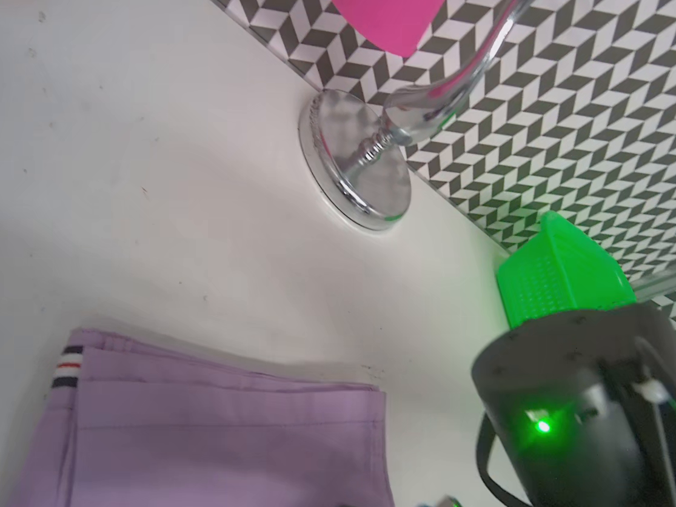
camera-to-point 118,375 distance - 204 millimetres
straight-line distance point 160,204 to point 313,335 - 150 millimetres
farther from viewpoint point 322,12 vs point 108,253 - Point 322,12
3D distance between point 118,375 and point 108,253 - 72 millimetres
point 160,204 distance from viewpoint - 279 millimetres
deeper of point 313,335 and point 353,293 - Point 353,293
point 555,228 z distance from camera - 602 millimetres
